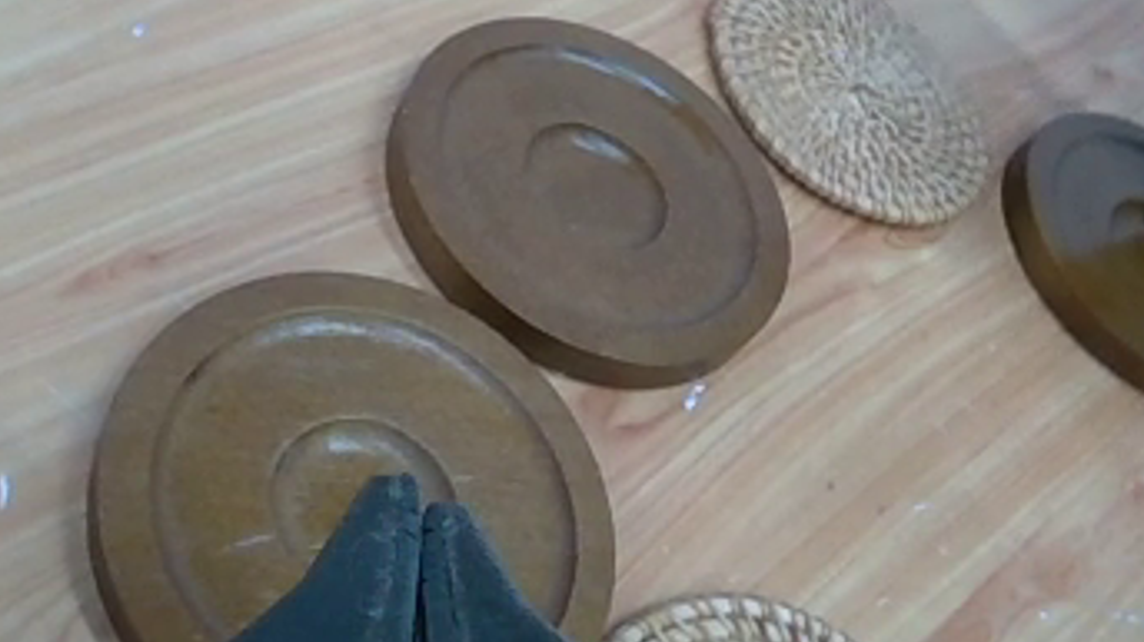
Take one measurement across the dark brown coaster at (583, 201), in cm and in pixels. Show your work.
Actual size ≈ 10.7 cm
Opposite edges: (414, 77), (759, 326)
Apparent size = √((759 - 414)² + (326 - 77)²) = 425 px
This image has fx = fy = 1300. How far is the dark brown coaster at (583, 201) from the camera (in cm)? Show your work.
Distance = focal length × actual size / apparent size = 1300 × 10.7 / 425 = 32.7 cm
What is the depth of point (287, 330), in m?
0.279
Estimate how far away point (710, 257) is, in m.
0.334
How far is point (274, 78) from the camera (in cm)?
32.5
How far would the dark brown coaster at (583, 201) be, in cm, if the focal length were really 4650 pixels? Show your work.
Distance = focal length × actual size / apparent size = 4650 × 10.7 / 425 = 117.1 cm
